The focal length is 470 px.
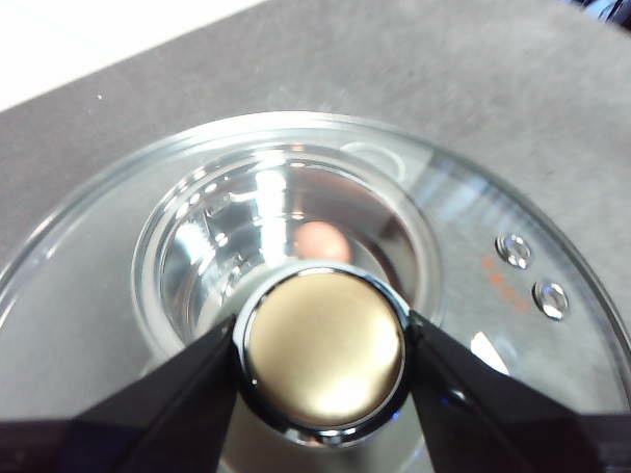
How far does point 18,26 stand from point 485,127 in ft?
1.991

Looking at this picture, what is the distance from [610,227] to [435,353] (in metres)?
0.562

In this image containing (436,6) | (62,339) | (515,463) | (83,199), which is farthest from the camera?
(436,6)

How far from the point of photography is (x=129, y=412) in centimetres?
8.2

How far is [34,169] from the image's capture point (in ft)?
1.907

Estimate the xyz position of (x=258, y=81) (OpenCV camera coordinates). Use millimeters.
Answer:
(-82, -224, 682)

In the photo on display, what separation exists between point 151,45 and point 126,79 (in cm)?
8.3

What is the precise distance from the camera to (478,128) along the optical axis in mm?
641

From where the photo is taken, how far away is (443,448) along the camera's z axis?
3.83 inches

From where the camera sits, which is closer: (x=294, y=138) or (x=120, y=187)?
(x=120, y=187)

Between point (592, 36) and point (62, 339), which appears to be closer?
point (62, 339)

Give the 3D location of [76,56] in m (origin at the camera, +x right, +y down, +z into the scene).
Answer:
(-0.327, -0.247, 0.653)

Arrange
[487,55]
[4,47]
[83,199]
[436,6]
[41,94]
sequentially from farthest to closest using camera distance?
1. [436,6]
2. [487,55]
3. [41,94]
4. [4,47]
5. [83,199]

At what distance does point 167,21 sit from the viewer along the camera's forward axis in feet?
2.331

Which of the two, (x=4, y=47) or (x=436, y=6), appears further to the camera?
(x=436, y=6)

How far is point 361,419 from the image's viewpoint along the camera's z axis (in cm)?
10.0

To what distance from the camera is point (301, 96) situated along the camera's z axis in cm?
66.7

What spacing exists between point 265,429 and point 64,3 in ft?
2.151

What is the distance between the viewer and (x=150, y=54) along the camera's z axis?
71.0 cm

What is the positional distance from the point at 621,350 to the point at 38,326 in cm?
48.9

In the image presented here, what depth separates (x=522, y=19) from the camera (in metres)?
0.790

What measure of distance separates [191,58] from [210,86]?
0.072m

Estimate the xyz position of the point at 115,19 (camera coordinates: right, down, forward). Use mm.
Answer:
(-274, -299, 654)
